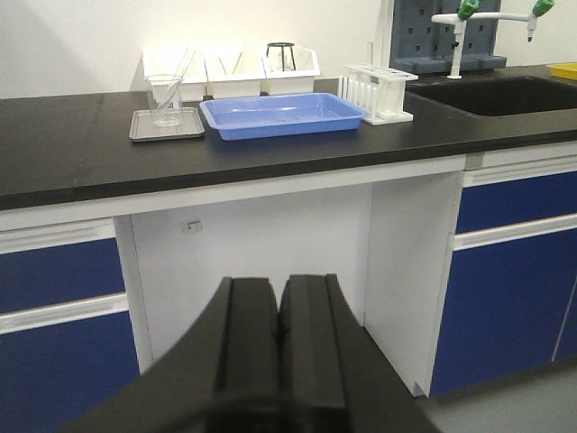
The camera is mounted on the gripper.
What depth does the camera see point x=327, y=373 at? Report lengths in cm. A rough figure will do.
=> 8
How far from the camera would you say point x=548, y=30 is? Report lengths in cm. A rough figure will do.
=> 170
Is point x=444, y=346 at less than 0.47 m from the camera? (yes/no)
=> No.
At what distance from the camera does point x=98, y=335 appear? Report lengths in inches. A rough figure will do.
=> 31
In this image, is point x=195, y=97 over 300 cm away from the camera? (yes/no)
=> No.
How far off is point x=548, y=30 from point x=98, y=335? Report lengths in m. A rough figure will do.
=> 1.85
